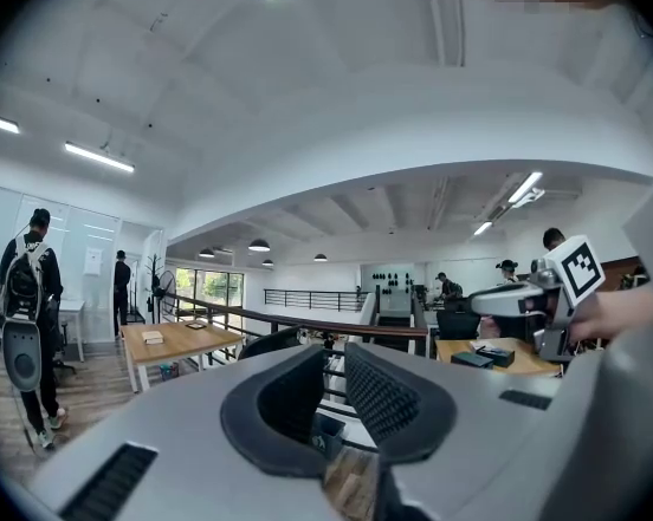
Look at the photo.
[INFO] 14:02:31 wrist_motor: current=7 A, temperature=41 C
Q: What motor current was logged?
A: 7 A
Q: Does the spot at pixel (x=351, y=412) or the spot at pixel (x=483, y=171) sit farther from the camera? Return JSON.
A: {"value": "spot at pixel (x=351, y=412)"}
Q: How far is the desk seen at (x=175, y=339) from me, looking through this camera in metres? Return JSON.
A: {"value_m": 1.2}
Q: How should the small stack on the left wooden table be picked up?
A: Grip it gently by its sides and keep it level so that nothing slides off.
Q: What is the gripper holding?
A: Nothing
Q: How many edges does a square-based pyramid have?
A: Eight
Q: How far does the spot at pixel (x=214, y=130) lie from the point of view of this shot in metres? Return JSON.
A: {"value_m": 2.2}
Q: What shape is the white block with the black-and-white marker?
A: It is shaped like a cube.
